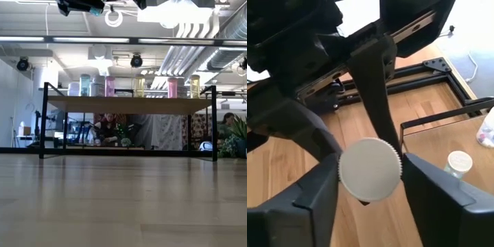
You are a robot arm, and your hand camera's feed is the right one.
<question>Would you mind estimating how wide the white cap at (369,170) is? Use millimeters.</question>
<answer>28</answer>
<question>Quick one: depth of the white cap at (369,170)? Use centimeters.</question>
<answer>9.9</answer>
